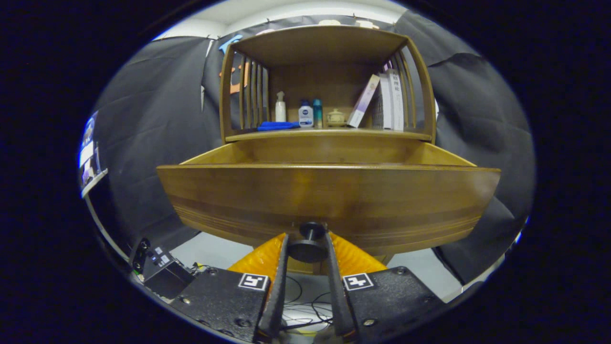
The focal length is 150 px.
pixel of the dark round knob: (x=308, y=246)
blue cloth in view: yes
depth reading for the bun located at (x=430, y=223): can't see any bun
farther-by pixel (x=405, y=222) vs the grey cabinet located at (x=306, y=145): not in view
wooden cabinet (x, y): (x=329, y=81)
